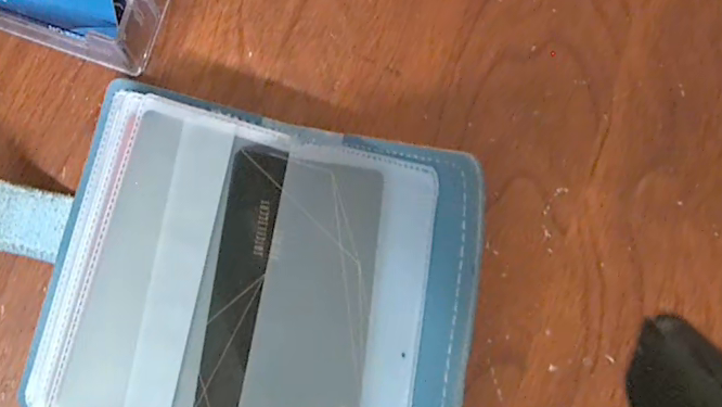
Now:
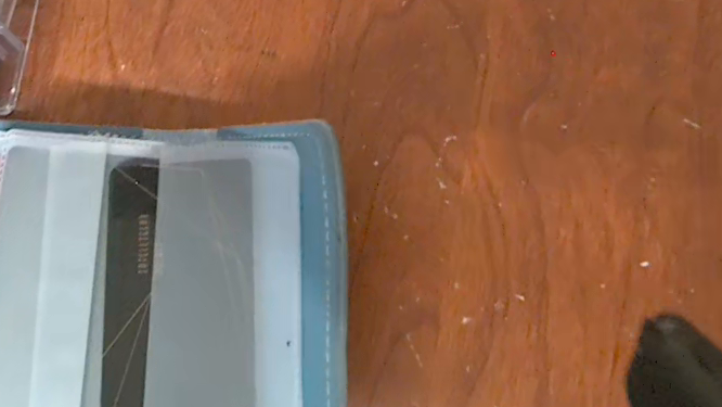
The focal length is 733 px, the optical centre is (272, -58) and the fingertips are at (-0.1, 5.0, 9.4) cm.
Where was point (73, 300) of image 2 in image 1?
[187, 264]
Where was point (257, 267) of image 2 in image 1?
[377, 277]
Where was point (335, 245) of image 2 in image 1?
[467, 276]
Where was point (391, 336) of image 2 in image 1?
[476, 366]
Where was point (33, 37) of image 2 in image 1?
[168, 8]
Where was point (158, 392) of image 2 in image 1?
[260, 368]
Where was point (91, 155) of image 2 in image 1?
[221, 134]
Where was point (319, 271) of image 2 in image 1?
[447, 297]
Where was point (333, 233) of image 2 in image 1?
[467, 264]
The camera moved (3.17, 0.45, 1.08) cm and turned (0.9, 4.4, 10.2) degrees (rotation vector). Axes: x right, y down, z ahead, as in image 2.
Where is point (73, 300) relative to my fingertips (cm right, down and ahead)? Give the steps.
Match in image 1: (187, 264)
Lens distortion: small
Corrected for the turn = (187, 264) rotated by (-0.9, -4.4, -10.2) degrees = (190, 296)
Disparity in x = 190 - 73 = 117 px
Pixels from centre = 190 - 272 = -82 px
Depth = (focal length · move right - pixels from centre · move ahead) / disparity = (733 · 3.17 - (-82) · 1.08) / 117 = (2323.61 - (-88.56)) / 117 = 2412.17 / 117 = 20.6 cm
Right of the camera ≈ -5.6 cm
Down from the camera ≈ 9.4 cm
From the fingertips = (right, down, depth) - fingertips = (-5.6, 9.4, 20.6) - (-0.1, 5.0, 9.4) = (-5.5, 4.4, 11.2) cm
If I closed now, would that point be between the fingertips? no
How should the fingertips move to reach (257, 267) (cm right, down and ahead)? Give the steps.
Match in image 1: (377, 277)
Lens distortion: small
Corrected for the turn = (377, 277) rotated by (-0.9, -4.4, -10.2) degrees = (379, 268)
Disparity in x = 379 - 257 = 122 px
Pixels from centre = 379 - 272 = 107 px
Depth = (focal length · move right - pixels from centre · move ahead) / disparity = (733 · 3.17 - 107 · 1.08) / 122 = (2323.61 - 115.56) / 122 = 2208.05 / 122 = 18.1 cm
Right of the camera ≈ -0.4 cm
Down from the camera ≈ 7.5 cm
From the fingertips = (right, down, depth) - fingertips = (-0.4, 7.5, 18.1) - (-0.1, 5.0, 9.4) = (-0.3, 2.5, 8.7) cm
If I closed now, would that point be between the fingertips? no
